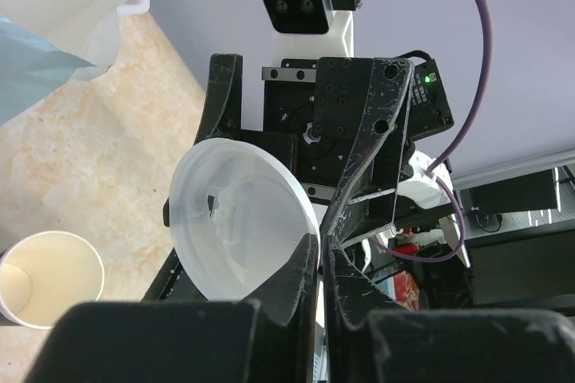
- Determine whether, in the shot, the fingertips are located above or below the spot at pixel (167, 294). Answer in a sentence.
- In the shot, the fingertips are above the spot at pixel (167, 294).
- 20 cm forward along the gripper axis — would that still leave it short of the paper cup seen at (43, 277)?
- no
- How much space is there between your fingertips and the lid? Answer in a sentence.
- The fingertips are 5.3 cm from the lid.
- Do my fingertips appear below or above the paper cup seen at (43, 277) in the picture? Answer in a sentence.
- The fingertips appear above the paper cup seen at (43, 277) in the picture.
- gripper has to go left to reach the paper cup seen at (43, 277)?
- yes
